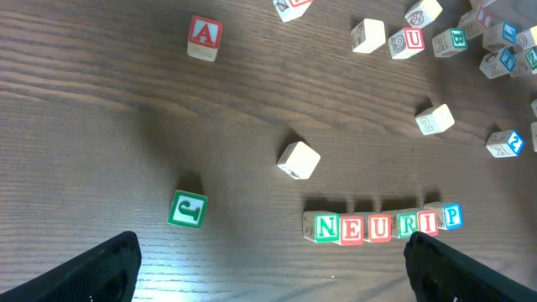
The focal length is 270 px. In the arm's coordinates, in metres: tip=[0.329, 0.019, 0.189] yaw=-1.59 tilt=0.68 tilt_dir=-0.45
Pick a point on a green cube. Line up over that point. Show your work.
Green cube: at (189, 205)
Going straight down, the gripper lands at: (206, 210)
Gap right in the picture ≈ -0.019 m
Gap up in the picture ≈ 0.007 m
Picture right, in the arm's axes = (cos(yaw), sin(yaw)) = (cos(-1.59), sin(-1.59)) = (-0.019, -1.000)
Picture up, in the arm's axes = (-sin(yaw), cos(yaw)) = (1.000, -0.019)
Move = gap right · picture right + gap up · picture up = -0.019 · (-0.019, -1.000) + 0.007 · (1.000, -0.019) = (0.007, 0.019) m
New position = tip + move = (0.329, 0.019) + (0.007, 0.019) = (0.336, 0.038) m
Distance to move = √(0.007² + 0.019²) = 0.02025 m
Already lined up (within 0.02 m)? 0.02025 ≥ 0.02, so no
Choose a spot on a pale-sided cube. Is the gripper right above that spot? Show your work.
Pale-sided cube: at (367, 33)
Going straight down, the gripper lands at: (206, 210)
Gap right in the picture ≈ 0.180 m
Gap up in the picture ≈ 0.213 m
Picture right, in the arm's axes = (cos(yaw), sin(yaw)) = (cos(-1.59), sin(-1.59)) = (-0.019, -1.000)
Picture up, in the arm's axes = (-sin(yaw), cos(yaw)) = (1.000, -0.019)
Move = gap right · picture right + gap up · picture up = 0.180 · (-0.019, -1.000) + 0.213 · (1.000, -0.019) = (0.210, -0.184) m
New position = tip + move = (0.329, 0.019) + (0.210, -0.184) = (0.539, -0.165) m
Distance to move = √(0.210² + (-0.184)²) = 0.279 m
Lined up (within 0.02 m)? 0.279 ≥ 0.02, so no
